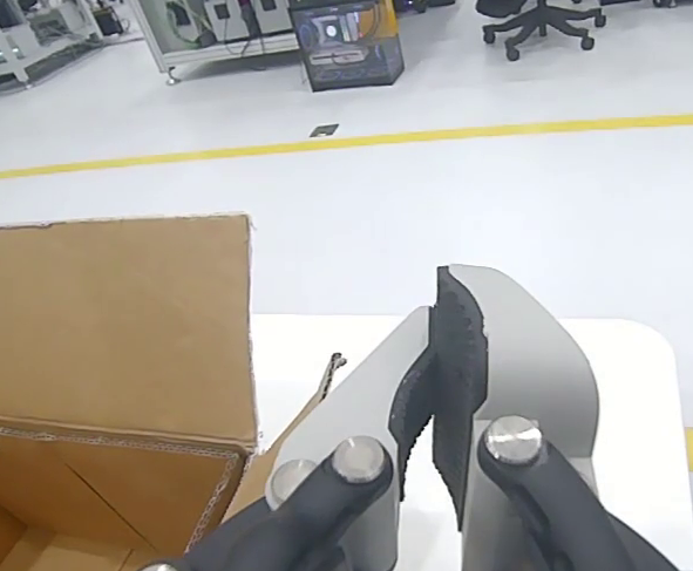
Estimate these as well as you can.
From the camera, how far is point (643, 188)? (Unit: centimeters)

165 cm

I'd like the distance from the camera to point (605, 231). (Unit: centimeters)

154 cm

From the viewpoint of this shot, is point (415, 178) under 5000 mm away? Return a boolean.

true

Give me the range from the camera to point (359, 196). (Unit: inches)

81 in

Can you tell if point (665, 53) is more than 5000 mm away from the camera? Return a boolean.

false

